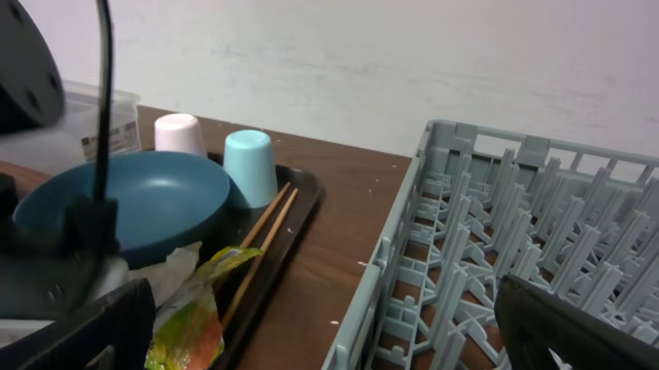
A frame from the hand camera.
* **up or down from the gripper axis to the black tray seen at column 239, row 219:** Down.
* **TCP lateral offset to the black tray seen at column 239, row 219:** Left 108 millimeters.
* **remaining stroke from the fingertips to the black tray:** 278 millimeters.
